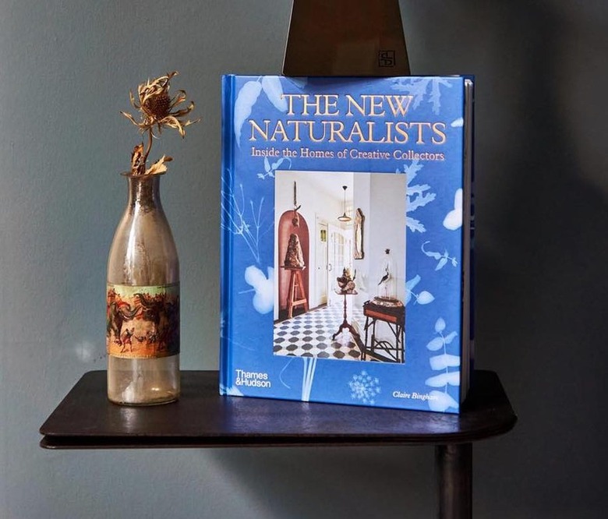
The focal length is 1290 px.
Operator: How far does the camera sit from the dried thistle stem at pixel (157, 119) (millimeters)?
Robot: 1043 mm
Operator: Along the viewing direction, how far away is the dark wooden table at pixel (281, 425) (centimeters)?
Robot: 97.6 cm
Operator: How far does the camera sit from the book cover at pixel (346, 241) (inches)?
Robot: 40.1 in
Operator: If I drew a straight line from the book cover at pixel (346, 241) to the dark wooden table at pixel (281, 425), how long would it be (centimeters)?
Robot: 15.5 cm
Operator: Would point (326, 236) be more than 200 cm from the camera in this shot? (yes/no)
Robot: No
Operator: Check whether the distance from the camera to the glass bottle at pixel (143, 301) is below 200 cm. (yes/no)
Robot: Yes
